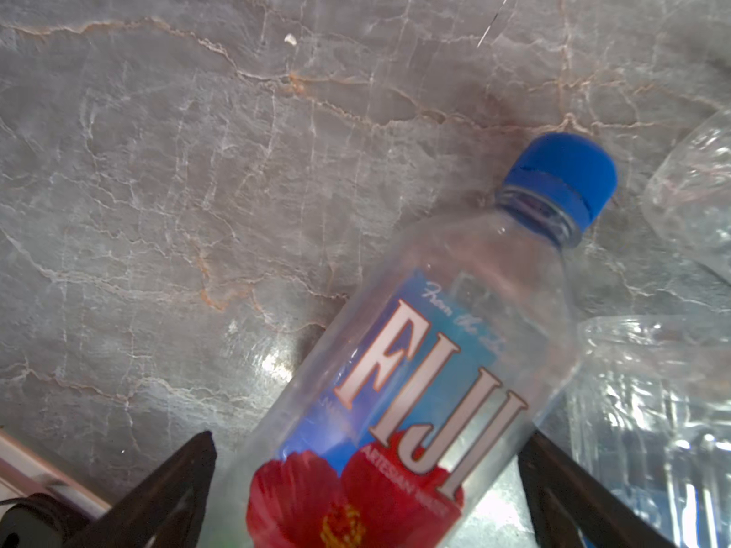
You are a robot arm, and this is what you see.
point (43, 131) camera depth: 5.9 inches.
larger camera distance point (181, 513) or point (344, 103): Point (344, 103).
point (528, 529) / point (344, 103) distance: 7.8 inches.
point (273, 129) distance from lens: 5.6 inches.
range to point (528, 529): 5.5 inches.
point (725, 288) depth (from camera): 5.3 inches.
